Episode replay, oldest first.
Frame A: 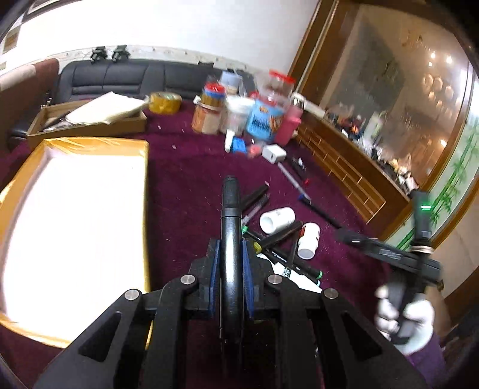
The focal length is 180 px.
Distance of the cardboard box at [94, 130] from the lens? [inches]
I'd say 11.9 in.
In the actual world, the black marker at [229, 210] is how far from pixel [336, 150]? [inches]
That's roughly 44.5 in.
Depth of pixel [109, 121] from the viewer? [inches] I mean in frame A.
Pixel [109, 121] sits about 11.8 in away.
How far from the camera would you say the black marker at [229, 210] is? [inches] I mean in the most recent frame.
I'd say 5.0 in.
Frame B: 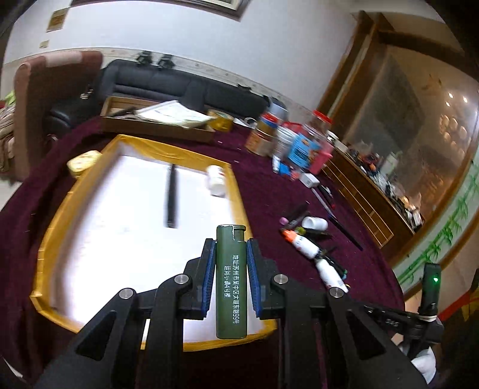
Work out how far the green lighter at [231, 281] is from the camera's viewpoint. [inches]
It's roughly 4.2 in from the lens.
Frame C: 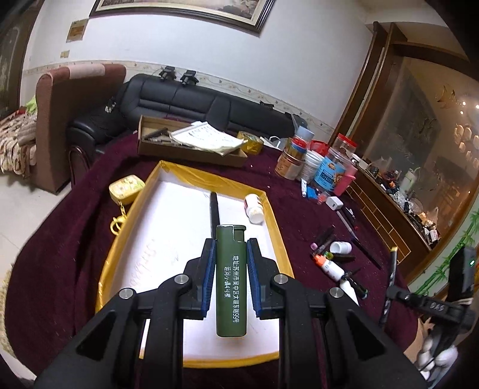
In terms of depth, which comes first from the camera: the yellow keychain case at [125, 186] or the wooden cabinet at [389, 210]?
The yellow keychain case, I think.
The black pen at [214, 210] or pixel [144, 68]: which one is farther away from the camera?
It's pixel [144, 68].
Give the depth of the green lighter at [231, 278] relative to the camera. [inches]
Depth: 4.4 in.
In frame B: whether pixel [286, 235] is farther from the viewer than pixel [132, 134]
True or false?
False.
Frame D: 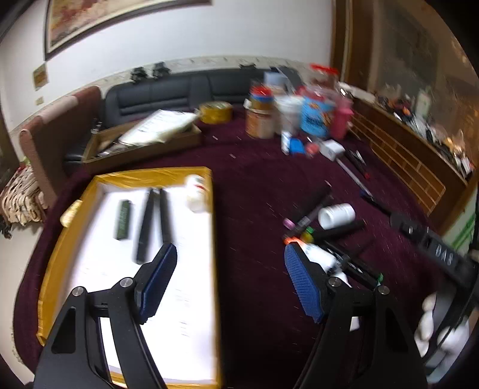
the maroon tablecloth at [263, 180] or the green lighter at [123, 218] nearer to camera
Looks like the green lighter.
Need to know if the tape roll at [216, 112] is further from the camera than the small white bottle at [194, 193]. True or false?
True.
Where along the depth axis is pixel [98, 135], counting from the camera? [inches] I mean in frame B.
I'd estimate 12.3 in.
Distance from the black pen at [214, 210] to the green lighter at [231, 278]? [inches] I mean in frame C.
It's about 8.8 in.
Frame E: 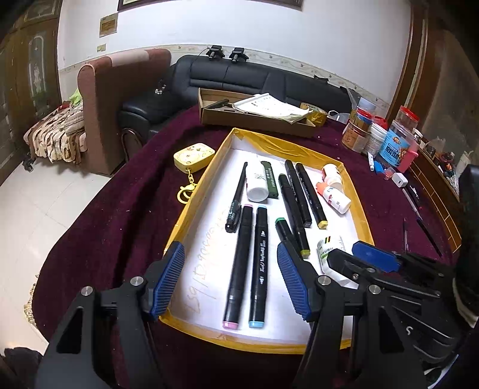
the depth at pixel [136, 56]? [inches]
About 37.3 in.
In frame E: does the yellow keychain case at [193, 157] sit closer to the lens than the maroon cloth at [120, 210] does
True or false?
False.
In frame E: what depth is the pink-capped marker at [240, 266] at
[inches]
Approximately 6.7 in.
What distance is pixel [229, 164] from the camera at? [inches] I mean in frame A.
16.1 in from the camera.
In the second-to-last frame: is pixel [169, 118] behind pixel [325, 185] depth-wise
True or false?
True.
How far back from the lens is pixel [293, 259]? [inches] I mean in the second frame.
That's 11.7 in.
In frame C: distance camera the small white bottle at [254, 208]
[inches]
Depth: 13.9 in.
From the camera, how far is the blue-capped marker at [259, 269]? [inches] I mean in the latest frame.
6.7 in.
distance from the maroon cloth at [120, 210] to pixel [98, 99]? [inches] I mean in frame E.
Roughly 44.7 in in a straight line.
